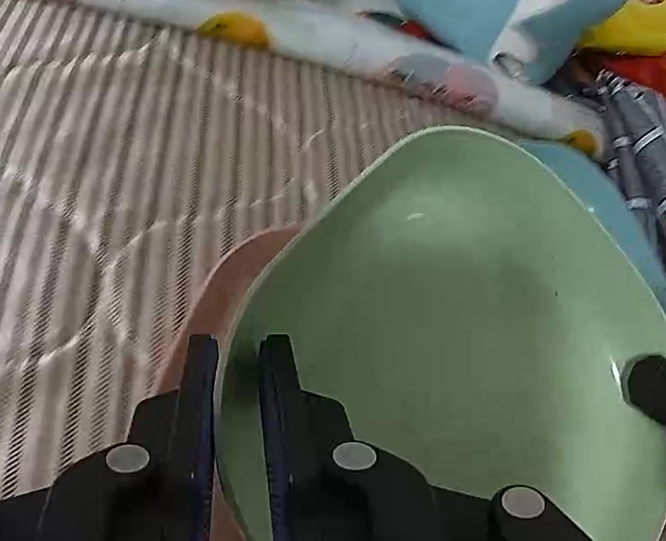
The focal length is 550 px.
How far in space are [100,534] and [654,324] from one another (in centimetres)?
17.6

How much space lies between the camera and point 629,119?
1.080 ft

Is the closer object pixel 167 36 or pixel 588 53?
pixel 167 36

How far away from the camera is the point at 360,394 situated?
143 millimetres

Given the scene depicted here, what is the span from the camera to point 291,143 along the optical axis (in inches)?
10.01

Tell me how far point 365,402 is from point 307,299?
3.3 cm

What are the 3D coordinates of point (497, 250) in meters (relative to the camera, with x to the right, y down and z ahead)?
(0.053, -0.006, 0.171)

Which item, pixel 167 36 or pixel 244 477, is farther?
pixel 167 36

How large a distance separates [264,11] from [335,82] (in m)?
0.056

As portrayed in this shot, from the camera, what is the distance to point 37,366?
15.6 cm

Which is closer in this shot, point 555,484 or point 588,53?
point 555,484

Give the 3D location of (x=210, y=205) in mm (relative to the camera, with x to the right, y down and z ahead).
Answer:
(-49, -26, 216)

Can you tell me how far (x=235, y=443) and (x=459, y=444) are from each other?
0.073 meters

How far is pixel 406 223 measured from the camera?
15.8 cm

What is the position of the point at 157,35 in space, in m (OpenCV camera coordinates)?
(-0.089, -0.122, 0.254)

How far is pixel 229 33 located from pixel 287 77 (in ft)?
0.128

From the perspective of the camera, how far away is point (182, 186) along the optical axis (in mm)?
215

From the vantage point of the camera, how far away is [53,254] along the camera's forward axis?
0.177 metres

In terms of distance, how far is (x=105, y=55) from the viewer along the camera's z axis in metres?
0.232

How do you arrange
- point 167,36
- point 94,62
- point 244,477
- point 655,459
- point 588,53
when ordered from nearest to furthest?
point 244,477, point 655,459, point 94,62, point 167,36, point 588,53

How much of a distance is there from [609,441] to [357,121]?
7.82 inches

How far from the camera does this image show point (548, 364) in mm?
170

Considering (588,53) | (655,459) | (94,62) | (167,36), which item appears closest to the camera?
(655,459)
